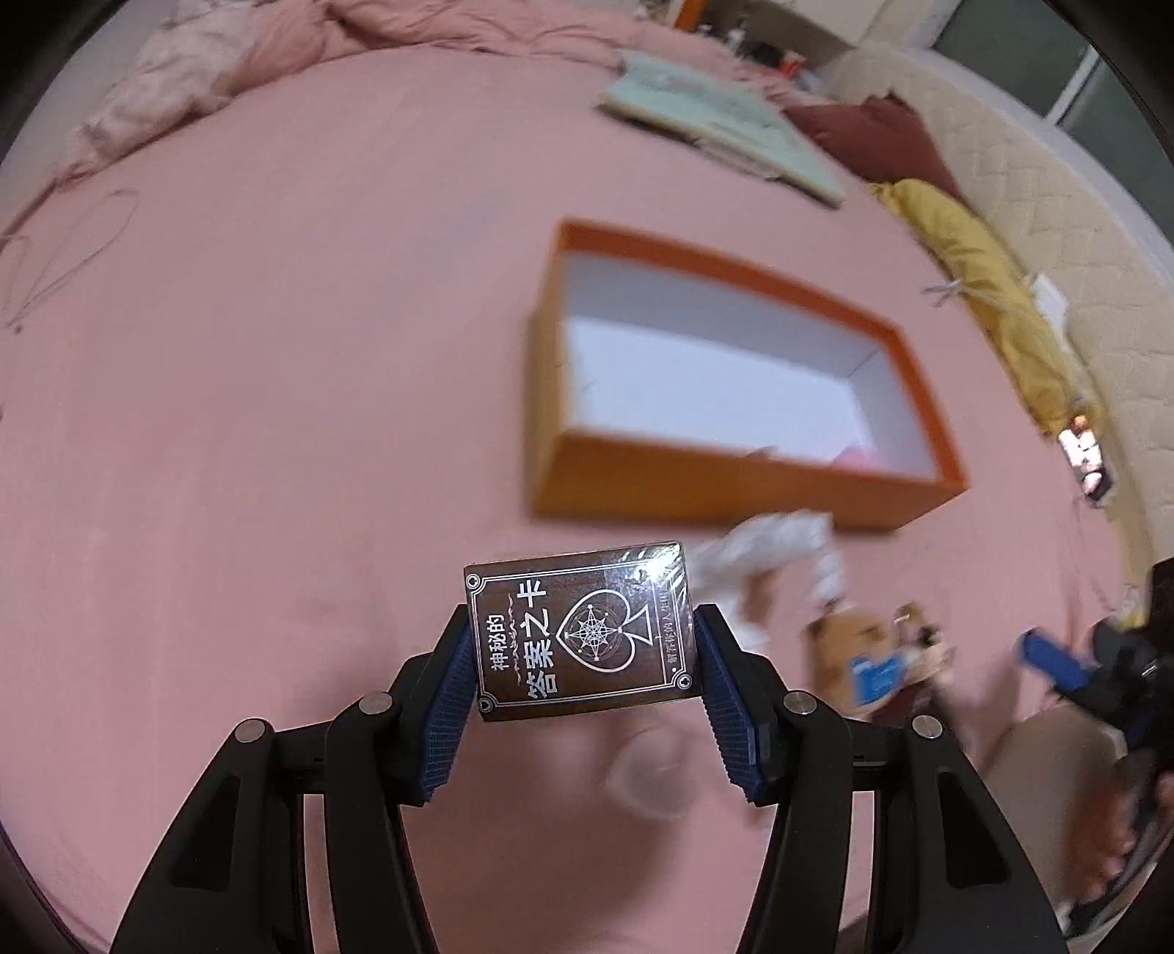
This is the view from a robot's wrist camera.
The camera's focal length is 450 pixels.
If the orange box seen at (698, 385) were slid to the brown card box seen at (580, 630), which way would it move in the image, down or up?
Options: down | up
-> down
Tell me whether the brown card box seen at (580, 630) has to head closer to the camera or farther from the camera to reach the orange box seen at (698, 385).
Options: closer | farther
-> farther
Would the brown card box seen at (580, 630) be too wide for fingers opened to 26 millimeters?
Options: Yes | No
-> Yes
